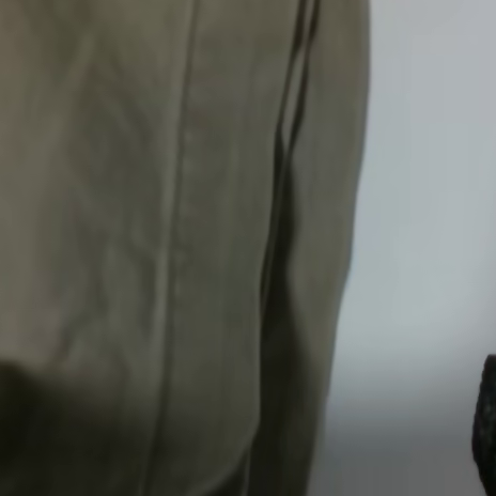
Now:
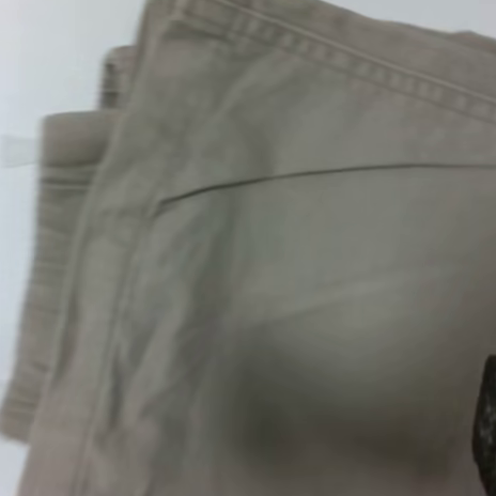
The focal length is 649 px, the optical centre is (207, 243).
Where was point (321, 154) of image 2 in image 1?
out of view
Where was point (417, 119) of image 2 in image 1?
out of view
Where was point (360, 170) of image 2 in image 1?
out of view
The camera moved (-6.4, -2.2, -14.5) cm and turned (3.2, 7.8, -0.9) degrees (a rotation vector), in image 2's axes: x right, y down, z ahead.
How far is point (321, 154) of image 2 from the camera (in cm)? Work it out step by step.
Same point in image 1: out of view, so can't triangulate
Depth by eye ≈ 24.8 cm
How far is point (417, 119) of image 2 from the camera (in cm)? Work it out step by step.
Same point in image 1: out of view, so can't triangulate
Depth by eye ≈ 24.5 cm
